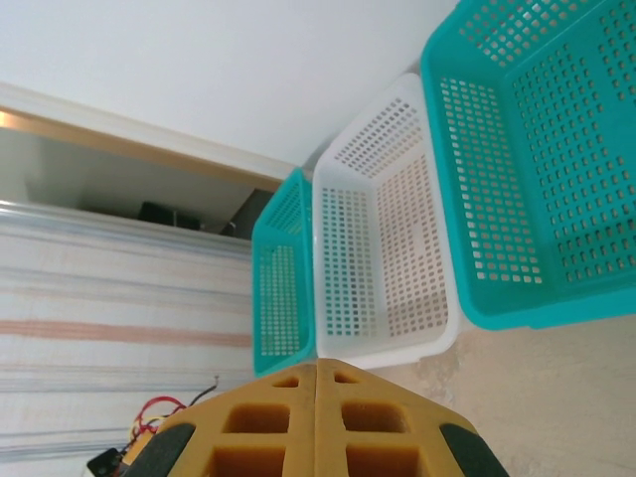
**Which one's further back, pixel <490, 434> or pixel <180, 146>?**
pixel <180, 146>

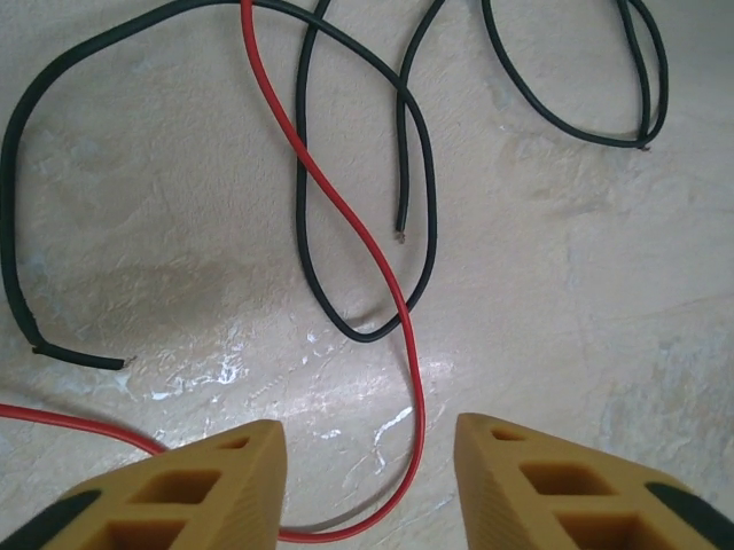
**Which one's further back, pixel <677, 293> or pixel <153, 108>?**
pixel <677, 293>

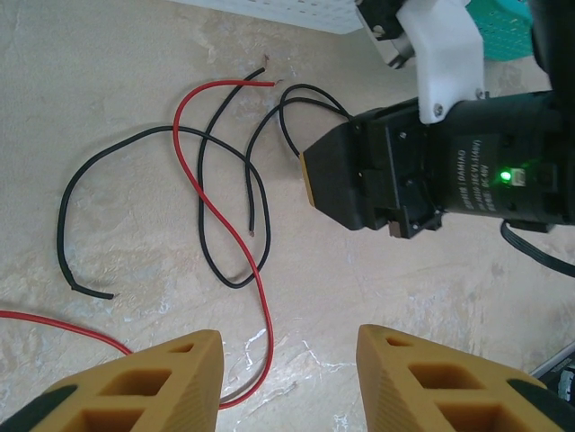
**Which one's further back, pixel <52, 96> or pixel <361, 232>?**
pixel <361, 232>

